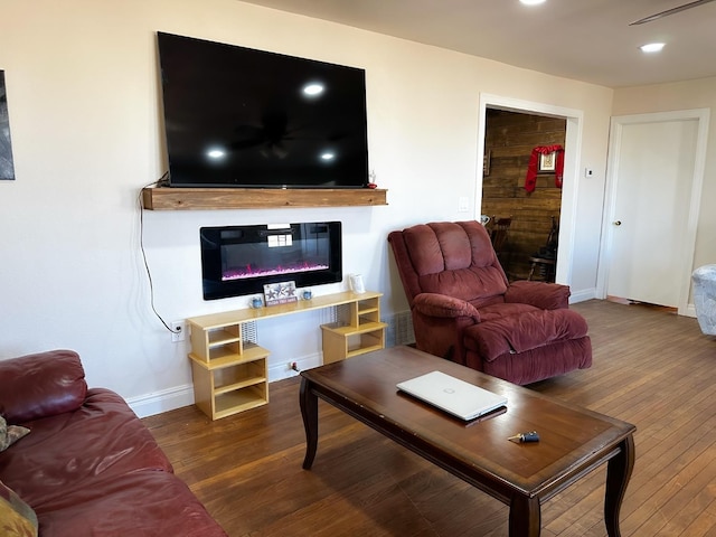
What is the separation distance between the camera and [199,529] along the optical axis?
4.12 feet

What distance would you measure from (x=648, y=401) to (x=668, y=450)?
62cm

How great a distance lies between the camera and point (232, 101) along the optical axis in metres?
2.85

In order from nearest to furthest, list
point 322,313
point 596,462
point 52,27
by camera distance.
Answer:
1. point 596,462
2. point 52,27
3. point 322,313

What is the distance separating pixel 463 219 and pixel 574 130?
1937 mm

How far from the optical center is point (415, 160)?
3914 millimetres

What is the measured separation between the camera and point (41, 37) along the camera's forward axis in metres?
2.33

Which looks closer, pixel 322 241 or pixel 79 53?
pixel 79 53

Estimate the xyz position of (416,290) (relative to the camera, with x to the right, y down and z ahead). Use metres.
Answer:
(0.43, 0.16, 3.53)

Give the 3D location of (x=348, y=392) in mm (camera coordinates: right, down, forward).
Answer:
(-39, 511, 2002)

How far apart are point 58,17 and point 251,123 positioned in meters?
1.05

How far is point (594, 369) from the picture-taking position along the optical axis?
357 centimetres

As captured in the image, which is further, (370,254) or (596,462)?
(370,254)

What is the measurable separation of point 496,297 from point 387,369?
180 centimetres

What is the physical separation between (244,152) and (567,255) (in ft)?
12.8

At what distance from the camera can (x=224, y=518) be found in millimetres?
1955

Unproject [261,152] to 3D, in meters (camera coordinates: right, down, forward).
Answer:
(-0.60, -0.72, 3.01)

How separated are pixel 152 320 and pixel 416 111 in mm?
2492

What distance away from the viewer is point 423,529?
1900mm

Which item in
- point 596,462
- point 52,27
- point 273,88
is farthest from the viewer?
point 273,88

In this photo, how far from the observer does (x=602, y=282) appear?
19.1 ft

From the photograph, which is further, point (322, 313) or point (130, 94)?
point (322, 313)

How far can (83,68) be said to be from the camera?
8.06 feet
